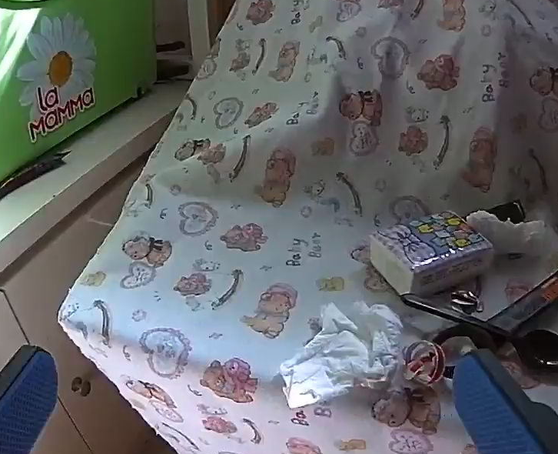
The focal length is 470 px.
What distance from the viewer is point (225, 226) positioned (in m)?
0.368

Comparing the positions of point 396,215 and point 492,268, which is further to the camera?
point 396,215

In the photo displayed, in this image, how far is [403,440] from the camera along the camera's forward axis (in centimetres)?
23.3

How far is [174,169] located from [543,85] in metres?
0.318

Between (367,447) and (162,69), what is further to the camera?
(162,69)

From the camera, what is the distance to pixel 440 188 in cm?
35.8

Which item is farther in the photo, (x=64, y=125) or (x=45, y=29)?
(x=64, y=125)

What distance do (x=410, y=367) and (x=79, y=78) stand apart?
1.374ft

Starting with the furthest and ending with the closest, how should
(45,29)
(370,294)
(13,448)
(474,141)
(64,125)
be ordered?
(64,125)
(45,29)
(474,141)
(370,294)
(13,448)

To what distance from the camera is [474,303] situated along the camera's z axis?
0.273m

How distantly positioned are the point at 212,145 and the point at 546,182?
0.288 m

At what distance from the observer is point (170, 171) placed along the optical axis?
39.4 cm

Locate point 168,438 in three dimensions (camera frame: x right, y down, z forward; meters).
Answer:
(-0.089, 0.175, 0.354)

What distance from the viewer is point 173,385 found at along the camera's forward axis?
273 millimetres

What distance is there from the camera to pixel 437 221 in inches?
12.76

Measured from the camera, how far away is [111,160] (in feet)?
1.477

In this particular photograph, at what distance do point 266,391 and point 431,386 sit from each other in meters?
0.092

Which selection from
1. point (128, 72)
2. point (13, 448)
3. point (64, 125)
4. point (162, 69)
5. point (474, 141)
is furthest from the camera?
point (162, 69)

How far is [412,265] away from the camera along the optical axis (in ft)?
0.939

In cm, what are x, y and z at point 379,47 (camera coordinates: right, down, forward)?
(8.5, -14.9, 36.8)

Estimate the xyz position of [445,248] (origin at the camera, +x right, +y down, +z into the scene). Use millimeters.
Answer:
(110, 15, 297)

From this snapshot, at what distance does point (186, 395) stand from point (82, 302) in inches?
3.76

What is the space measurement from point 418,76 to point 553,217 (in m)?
0.160
